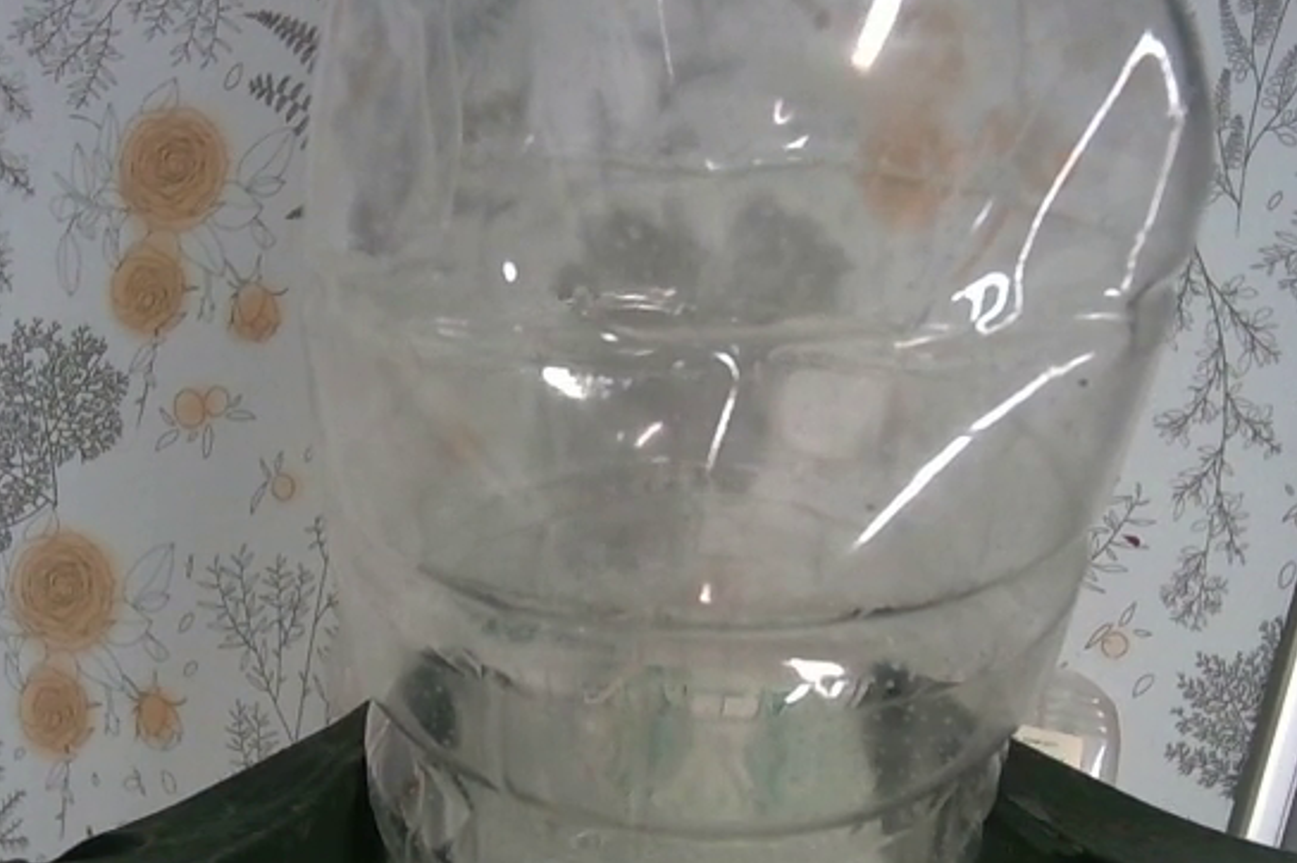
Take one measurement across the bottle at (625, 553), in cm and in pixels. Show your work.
Physical size ≈ 23.2 cm
Endpoints: (334, 553), (1083, 553)
Size in the image = 1083 − 334 = 749 px
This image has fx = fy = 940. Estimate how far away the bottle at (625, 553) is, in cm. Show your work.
Distance = focal length × physical size ÷ size in the image = 940 × 23.2 ÷ 749 = 29.1 cm
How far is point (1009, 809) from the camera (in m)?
0.090
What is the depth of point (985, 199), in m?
0.271
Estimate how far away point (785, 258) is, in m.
0.277
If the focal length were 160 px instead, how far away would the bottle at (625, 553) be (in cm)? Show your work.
Distance = focal length × physical size ÷ size in the image = 160 × 23.2 ÷ 749 = 5.0 cm
